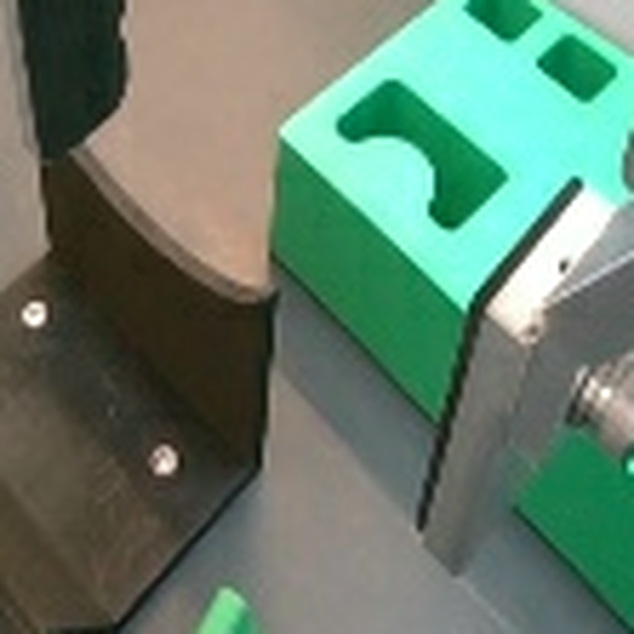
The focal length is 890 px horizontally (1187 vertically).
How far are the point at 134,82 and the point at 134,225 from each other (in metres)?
0.145

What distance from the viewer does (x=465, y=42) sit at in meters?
0.403

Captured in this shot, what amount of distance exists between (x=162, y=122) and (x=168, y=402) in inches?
5.24

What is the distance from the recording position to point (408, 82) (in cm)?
38.5

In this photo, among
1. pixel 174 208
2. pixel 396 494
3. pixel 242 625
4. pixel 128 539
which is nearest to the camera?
pixel 242 625

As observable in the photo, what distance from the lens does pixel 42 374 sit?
1.120 feet

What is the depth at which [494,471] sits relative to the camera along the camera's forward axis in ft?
0.406

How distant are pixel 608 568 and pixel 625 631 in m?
0.019

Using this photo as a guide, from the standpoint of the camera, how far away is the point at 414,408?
0.362m

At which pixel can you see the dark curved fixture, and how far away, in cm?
(65, 425), 33.0 cm

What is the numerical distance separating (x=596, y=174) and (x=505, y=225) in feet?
0.153

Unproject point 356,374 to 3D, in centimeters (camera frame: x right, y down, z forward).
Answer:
(1.5, 1.8, 36.8)

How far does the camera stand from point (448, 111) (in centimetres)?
37.8

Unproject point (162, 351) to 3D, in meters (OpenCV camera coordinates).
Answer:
(-0.060, 0.010, 0.341)

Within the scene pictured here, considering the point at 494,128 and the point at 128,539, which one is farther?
the point at 494,128

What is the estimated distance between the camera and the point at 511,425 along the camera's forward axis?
11.8 centimetres

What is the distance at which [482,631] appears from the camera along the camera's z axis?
31.6 cm

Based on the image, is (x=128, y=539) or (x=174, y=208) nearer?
(x=128, y=539)
